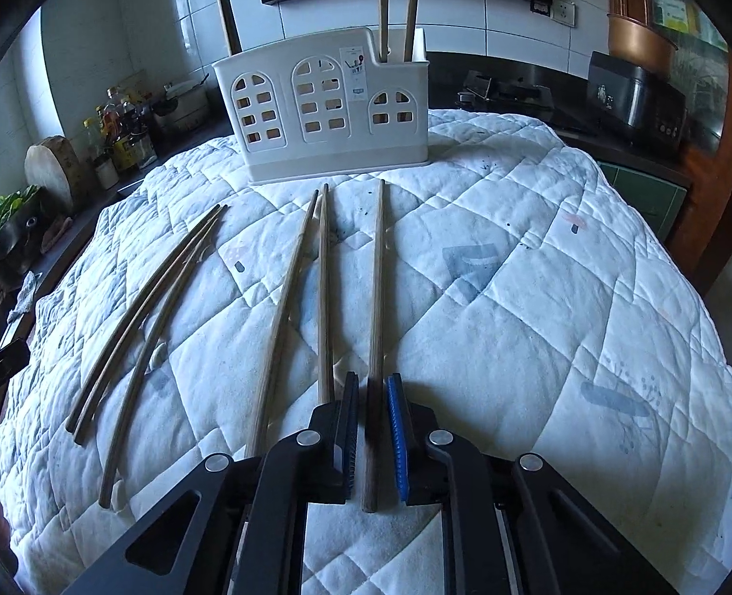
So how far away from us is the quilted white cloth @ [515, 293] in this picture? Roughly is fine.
~15 centimeters
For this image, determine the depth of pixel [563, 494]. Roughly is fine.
~5 centimeters
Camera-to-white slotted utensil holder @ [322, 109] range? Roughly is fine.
~22 centimeters
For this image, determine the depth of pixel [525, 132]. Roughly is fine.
~34 centimeters
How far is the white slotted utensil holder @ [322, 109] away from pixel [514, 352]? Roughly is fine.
~24 centimeters
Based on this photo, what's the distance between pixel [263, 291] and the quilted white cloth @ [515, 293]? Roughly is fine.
~15 centimeters
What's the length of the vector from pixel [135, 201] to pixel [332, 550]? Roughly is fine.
~49 centimeters
